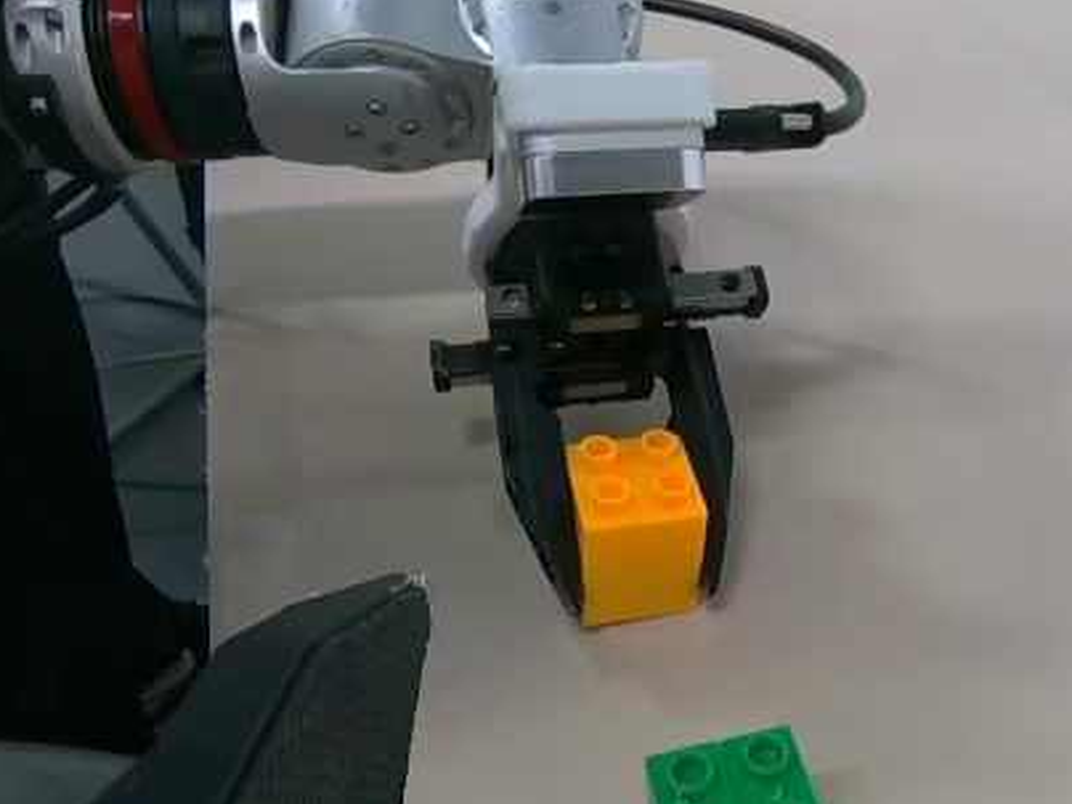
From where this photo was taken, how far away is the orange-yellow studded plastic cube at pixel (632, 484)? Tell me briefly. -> Somewhere near 0.256 m.
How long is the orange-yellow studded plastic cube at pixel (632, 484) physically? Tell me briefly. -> 0.046 m.
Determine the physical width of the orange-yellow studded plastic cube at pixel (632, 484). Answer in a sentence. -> It's about 0.030 m across.
